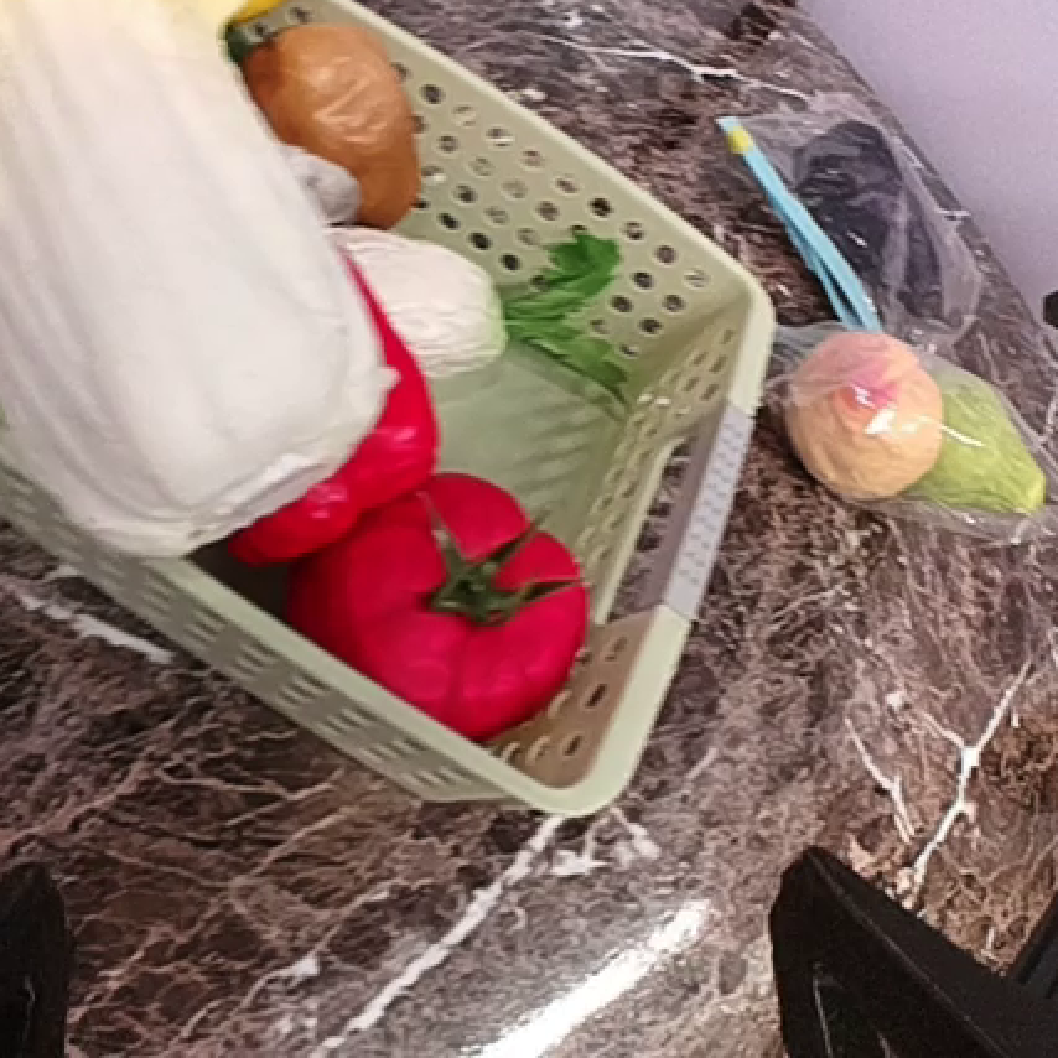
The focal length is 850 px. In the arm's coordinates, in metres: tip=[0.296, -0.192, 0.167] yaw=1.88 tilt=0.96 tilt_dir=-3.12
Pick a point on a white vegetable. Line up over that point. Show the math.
White vegetable: pixel (439, 303)
Going straight down, the gripper lands at: (225, 894)
Offset right in the picture ≈ 0.048 m
Offset up in the picture ≈ 0.180 m
Picture right, in the arm's axes = (cos(yaw), sin(yaw)) = (cos(1.88), sin(1.88)) = (-0.304, 0.953)
Picture up, in the arm's axes = (-sin(yaw), cos(yaw)) = (-0.953, -0.304)
Move = offset right × picture right + offset up × picture up = 0.048 × (-0.304, 0.953) + 0.180 × (-0.953, -0.304) = (-0.186, -0.009) m
Goal = tip + move = (0.296, -0.192) + (-0.186, -0.009) = (0.110, -0.201) m
Distance to move = √((-0.186)² + (-0.009)²) = 0.186 m
Lined up already (within 0.02 m)? 0.186 ≥ 0.02, so no
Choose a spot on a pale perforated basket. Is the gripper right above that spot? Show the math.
Pale perforated basket: pixel (511, 184)
Going straight down, the gripper lands at: (225, 894)
Offset right in the picture ≈ 0.077 m
Offset up in the picture ≈ 0.242 m
Picture right, in the arm's axes = (cos(yaw), sin(yaw)) = (cos(1.88), sin(1.88)) = (-0.304, 0.953)
Picture up, in the arm's axes = (-sin(yaw), cos(yaw)) = (-0.953, -0.304)
Move = offset right × picture right + offset up × picture up = 0.077 × (-0.304, 0.953) + 0.242 × (-0.953, -0.304) = (-0.254, 0.000) m
Goal = tip + move = (0.296, -0.192) + (-0.254, 0.000) = (0.042, -0.192) m
Distance to move = √((-0.254)² + 0.000²) = 0.254 m
Lined up (within 0.02 m)? 0.254 ≥ 0.02, so no
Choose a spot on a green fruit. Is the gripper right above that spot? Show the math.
Green fruit: pixel (984, 469)
Going straight down, the gripper lands at: (225, 894)
Offset right in the picture ≈ 0.327 m
Offset up in the picture ≈ 0.161 m
Picture right, in the arm's axes = (cos(yaw), sin(yaw)) = (cos(1.88), sin(1.88)) = (-0.304, 0.953)
Picture up, in the arm's axes = (-sin(yaw), cos(yaw)) = (-0.953, -0.304)
Move = offset right × picture right + offset up × picture up = 0.327 × (-0.304, 0.953) + 0.161 × (-0.953, -0.304) = (-0.253, 0.263) m
Goal = tip + move = (0.296, -0.192) + (-0.253, 0.263) = (0.043, 0.071) m
Distance to move = √((-0.253)² + 0.263²) = 0.365 m
Lined up (within 0.02 m)? 0.365 ≥ 0.02, so no
